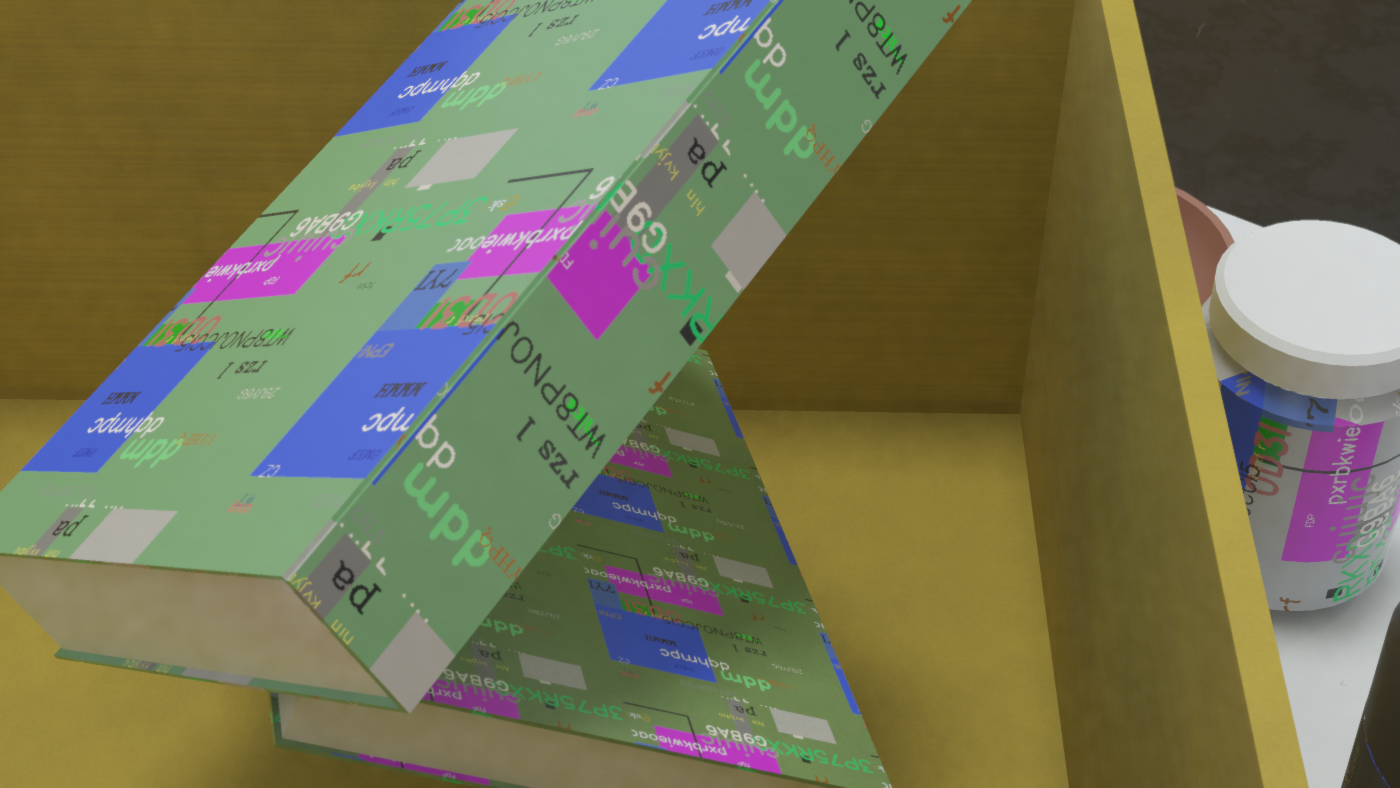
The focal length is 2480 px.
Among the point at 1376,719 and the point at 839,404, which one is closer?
the point at 1376,719

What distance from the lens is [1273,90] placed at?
2.379 metres

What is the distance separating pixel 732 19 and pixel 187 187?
0.807 feet

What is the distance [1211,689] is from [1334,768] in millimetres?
197

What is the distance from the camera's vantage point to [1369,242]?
2.136 feet

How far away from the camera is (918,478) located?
71.4 centimetres

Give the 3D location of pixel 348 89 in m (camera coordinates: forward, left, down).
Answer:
(0.659, 0.094, -0.081)

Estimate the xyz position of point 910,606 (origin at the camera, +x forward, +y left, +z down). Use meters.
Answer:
(0.676, -0.057, 0.058)

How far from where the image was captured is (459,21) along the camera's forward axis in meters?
0.590

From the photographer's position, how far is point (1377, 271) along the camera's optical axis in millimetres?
642

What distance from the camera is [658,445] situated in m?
0.601

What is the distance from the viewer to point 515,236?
18.31 inches

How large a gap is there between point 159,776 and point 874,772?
21.0cm

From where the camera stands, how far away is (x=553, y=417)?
0.445m

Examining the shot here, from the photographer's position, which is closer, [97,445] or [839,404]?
[97,445]

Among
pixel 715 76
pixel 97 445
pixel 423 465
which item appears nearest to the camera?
pixel 423 465

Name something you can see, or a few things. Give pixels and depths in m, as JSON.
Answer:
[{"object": "jar", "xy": [1312, 402], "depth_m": 0.628}]

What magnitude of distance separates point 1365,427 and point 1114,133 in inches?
4.45
